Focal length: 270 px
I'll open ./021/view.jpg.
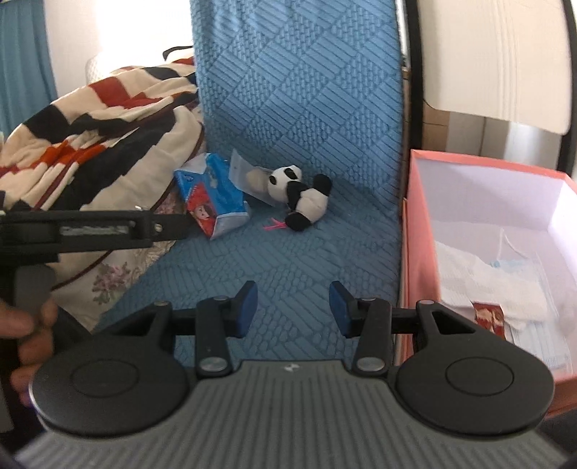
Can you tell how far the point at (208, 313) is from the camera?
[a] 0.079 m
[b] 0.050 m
[a] 0.079 m
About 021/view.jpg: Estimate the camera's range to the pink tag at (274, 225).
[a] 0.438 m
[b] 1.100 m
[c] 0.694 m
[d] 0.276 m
[a] 0.438 m
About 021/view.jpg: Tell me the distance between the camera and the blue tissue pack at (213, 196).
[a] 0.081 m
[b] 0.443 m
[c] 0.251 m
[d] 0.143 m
[b] 0.443 m
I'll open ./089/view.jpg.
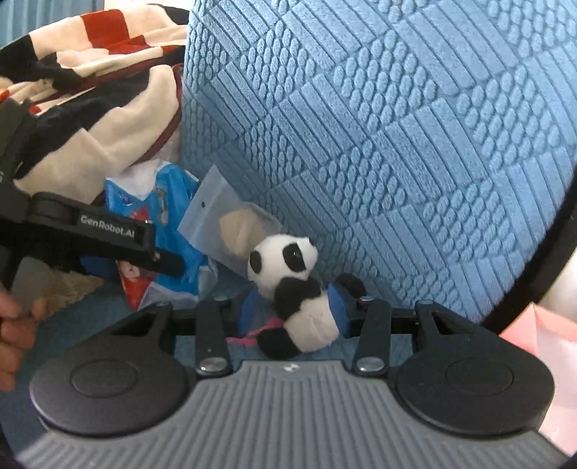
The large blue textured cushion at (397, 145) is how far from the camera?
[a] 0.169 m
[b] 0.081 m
[a] 0.169 m
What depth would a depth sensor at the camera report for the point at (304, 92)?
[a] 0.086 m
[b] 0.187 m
[b] 0.187 m
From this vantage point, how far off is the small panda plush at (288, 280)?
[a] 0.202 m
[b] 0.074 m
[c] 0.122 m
[a] 0.202 m
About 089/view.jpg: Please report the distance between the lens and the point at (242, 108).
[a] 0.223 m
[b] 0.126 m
[a] 0.223 m
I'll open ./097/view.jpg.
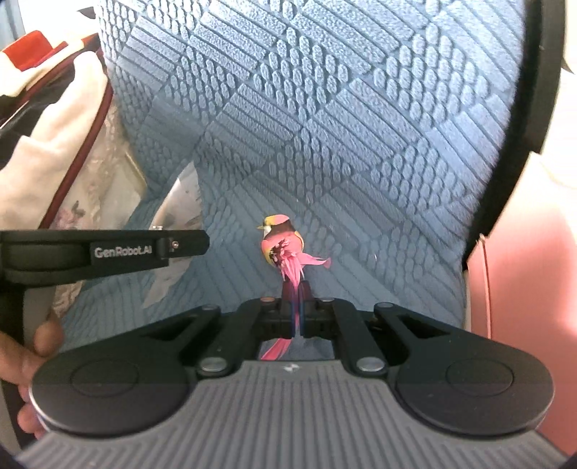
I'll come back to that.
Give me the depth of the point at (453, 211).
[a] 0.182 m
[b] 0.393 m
[a] 0.182 m
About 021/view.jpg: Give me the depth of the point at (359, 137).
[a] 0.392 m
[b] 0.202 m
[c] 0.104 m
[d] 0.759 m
[a] 0.392 m
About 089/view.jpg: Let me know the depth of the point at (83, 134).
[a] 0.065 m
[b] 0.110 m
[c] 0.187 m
[c] 0.187 m
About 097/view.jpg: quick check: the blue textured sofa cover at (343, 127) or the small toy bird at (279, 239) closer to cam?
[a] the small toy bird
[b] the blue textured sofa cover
[a] the small toy bird
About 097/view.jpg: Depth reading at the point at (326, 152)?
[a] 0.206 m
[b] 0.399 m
[a] 0.206 m
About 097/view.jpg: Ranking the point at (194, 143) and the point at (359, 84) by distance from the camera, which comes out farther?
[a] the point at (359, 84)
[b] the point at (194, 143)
[b] the point at (194, 143)
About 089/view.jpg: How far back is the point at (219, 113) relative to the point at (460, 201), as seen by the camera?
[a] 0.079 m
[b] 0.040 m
[a] 0.079 m
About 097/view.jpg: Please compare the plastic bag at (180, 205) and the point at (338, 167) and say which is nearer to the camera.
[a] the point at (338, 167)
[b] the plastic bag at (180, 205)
[b] the plastic bag at (180, 205)
